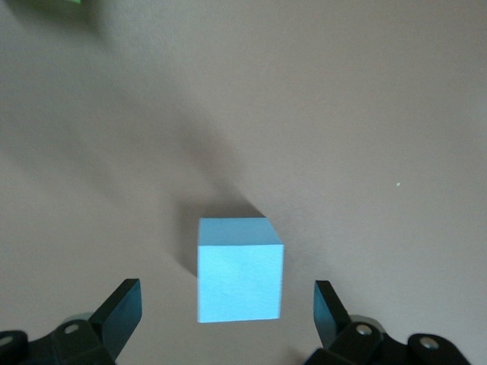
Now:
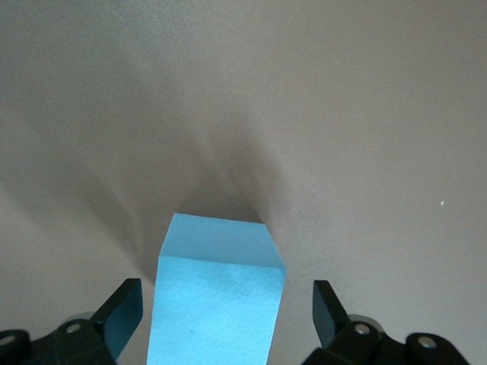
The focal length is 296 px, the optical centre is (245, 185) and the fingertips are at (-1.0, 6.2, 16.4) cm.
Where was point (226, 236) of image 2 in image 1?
[239, 228]
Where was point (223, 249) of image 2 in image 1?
[238, 236]
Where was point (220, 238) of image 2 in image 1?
[235, 230]
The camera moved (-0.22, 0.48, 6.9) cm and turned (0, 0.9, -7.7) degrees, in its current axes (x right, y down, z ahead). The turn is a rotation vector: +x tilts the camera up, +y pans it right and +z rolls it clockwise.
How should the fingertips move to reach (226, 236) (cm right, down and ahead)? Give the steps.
Same point in image 1: (239, 228)
Lens distortion: small
Corrected for the turn = (239, 228) rotated by (0, -0.9, 7.7) degrees = (229, 227)
Shift in y = 227 − 236 = -9 px, too small to triangulate
Estimated depth ≈ 16.4 cm
Right of the camera = (x − centre x) × depth / focal length = (226 − 245) × 16.4 / 296 = -1.1 cm
Down from the camera = (y − centre y) × depth / focal length = (236 − 185) × 16.4 / 296 = 2.8 cm
Offset = (right, down, depth) − fingertips = (-1.1, 2.8, 16.4) − (-1.0, 6.2, 16.4) = (-0.1, -3.4, 0.0) cm
Would the fingertips close on that exact spot? no
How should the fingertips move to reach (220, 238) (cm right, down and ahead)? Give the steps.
Same point in image 1: (235, 230)
Lens distortion: small
Corrected for the turn = (235, 230) rotated by (0, -0.9, 7.7) degrees = (224, 228)
Shift in y = 228 − 238 = -10 px
Pixels from centre = 228 − 185 = 43 px
Depth = (focal length × move down − pixels from centre × move ahead) / shift = (296 × 0.48 − 43 × 6.9) / (-10) = (142.08 − 296.7) / (-10) = -154.62 / (-10) = 15.5 cm
Right of the camera = (x − centre x) × depth / focal length = (220 − 245) × 15.5 / 296 = -1.3 cm
Down from the camera = (y − centre y) × depth / focal length = (238 − 185) × 15.5 / 296 = 2.8 cm
Offset = (right, down, depth) − fingertips = (-1.3, 2.8, 15.5) − (-1.0, 6.2, 16.4) = (-0.3, -3.4, -0.9) cm
Would the fingertips close on that exact spot? no
